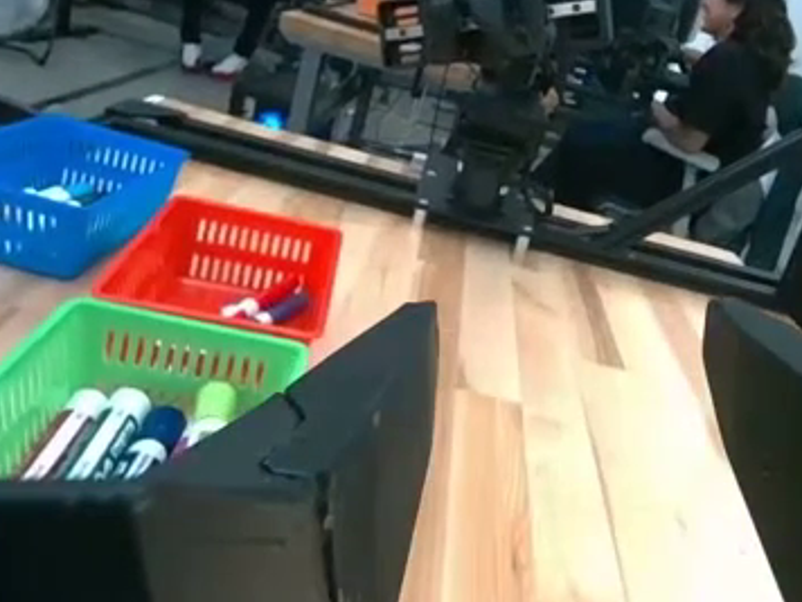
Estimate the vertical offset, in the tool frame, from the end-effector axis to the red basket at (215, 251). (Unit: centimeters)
down by 14.1 centimeters
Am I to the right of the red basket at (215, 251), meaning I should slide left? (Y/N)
Y
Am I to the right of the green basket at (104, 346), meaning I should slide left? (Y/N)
Y
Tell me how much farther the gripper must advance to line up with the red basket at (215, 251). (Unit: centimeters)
36.1 centimeters
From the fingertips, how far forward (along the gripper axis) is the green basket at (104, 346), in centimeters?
20.6 centimeters
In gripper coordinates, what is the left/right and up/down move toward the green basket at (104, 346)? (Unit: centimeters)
left by 20.5 centimeters and down by 12.4 centimeters
